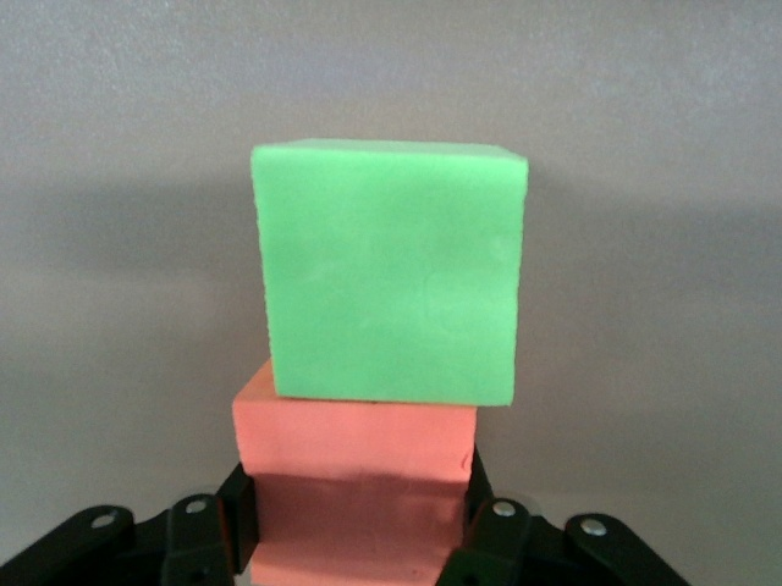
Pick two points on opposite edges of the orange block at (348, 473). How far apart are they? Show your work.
Physical size ≈ 6.1 cm
Endpoints: (247, 473), (471, 473)
Apparent size = 471 − 247 = 224 px
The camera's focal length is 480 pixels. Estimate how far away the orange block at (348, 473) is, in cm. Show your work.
Distance from the camera = focal length × physical size ÷ apparent size = 480 × 6.1 ÷ 224 = 13.1 cm
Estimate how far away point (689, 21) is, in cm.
13.4
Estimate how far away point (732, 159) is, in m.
0.146
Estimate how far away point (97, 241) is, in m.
0.168
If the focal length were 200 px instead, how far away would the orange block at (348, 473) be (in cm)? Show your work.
Distance from the camera = focal length × physical size ÷ apparent size = 200 × 6.1 ÷ 224 = 5.4 cm
